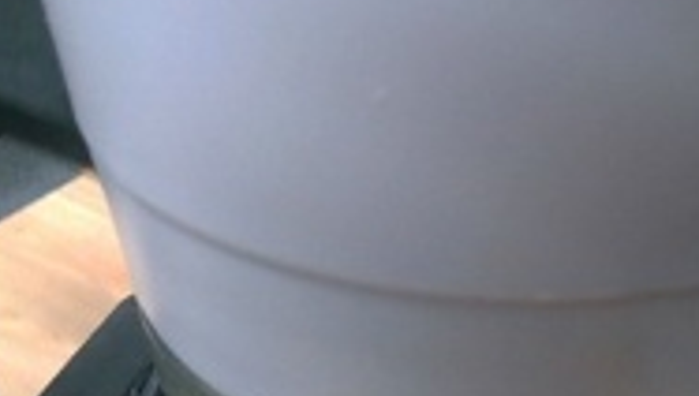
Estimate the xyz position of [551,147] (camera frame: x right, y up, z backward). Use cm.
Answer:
(1.1, 0.3, -4.4)

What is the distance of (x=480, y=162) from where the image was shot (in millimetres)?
45

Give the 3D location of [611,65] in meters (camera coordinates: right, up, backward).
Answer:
(0.013, 0.007, -0.042)

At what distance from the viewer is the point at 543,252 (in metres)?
0.048

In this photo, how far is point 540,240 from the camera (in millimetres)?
47

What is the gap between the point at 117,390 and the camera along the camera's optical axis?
78 mm

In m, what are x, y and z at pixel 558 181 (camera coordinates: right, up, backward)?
(0.012, 0.001, -0.045)

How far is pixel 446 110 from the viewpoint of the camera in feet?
0.143

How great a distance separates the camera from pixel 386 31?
42 mm

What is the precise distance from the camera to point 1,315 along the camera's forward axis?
0.484 metres

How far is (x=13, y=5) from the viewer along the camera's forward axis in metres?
0.328

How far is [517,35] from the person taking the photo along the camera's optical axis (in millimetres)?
41
